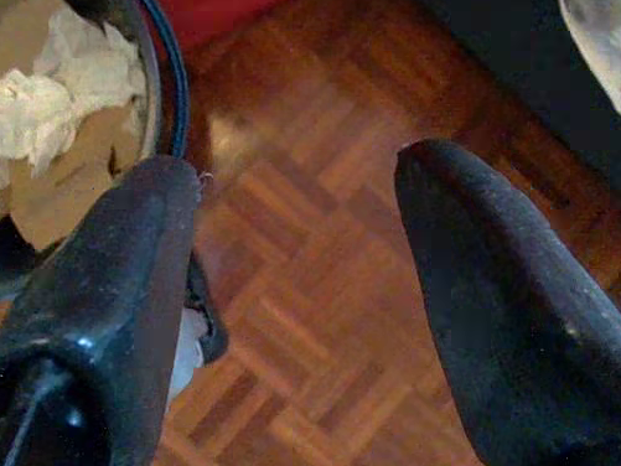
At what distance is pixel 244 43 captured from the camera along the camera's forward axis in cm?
62.0

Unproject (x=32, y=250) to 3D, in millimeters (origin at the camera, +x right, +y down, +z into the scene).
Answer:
(-266, 17, 465)

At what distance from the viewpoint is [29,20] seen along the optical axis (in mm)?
414

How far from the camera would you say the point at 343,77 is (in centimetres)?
64.2

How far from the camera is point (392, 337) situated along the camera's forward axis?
68.7 centimetres

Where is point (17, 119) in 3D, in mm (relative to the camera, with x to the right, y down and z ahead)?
(-264, -102, 431)

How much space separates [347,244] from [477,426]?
59.7cm

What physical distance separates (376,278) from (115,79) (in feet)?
1.351

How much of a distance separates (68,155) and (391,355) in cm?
47.5

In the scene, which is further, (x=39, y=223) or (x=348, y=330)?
(x=348, y=330)

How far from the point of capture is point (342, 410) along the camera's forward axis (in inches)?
26.98

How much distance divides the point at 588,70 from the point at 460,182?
0.443 metres

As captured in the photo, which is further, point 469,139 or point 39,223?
point 469,139

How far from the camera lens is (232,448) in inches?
26.46

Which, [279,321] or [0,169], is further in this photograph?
[279,321]

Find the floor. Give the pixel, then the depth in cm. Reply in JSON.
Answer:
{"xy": [317, 321], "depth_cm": 67.1}

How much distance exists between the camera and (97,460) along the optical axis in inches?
2.43

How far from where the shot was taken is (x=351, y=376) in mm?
682
